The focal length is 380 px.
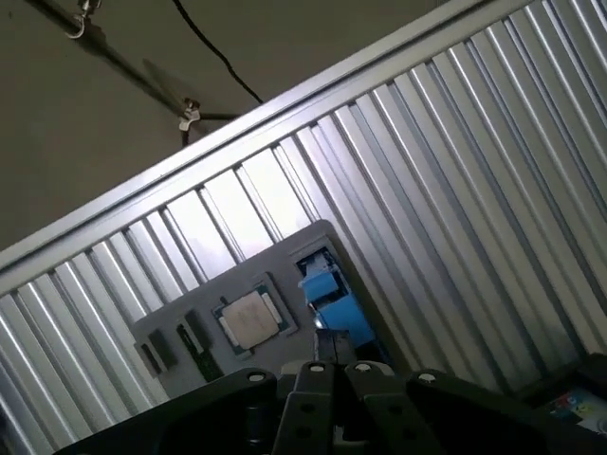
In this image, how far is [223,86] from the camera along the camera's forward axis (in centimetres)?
108.4

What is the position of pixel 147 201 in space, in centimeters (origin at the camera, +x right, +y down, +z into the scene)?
(-14.2, -2.8, 33.8)

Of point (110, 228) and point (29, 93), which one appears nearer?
point (110, 228)

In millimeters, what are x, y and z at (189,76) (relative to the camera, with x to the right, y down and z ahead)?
(-334, -453, 1081)

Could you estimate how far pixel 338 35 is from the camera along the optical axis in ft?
3.482

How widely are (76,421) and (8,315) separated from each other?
0.385 ft

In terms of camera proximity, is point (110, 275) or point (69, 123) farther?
point (69, 123)

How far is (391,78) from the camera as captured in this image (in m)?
0.339

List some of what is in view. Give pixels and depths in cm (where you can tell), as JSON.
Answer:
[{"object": "black cable", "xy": [210, 45]}, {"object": "dull grey-brown floor", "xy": [96, 133], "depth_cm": 109.2}]

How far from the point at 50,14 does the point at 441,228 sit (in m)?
0.428

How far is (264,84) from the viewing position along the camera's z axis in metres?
1.062

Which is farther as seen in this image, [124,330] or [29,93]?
[29,93]

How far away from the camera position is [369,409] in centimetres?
8.8

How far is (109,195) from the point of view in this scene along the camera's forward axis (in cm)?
33.6

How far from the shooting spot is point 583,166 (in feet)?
1.121

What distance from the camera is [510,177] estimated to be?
34.2 cm

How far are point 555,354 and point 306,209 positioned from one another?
0.269 metres

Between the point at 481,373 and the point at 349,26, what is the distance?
1.014m
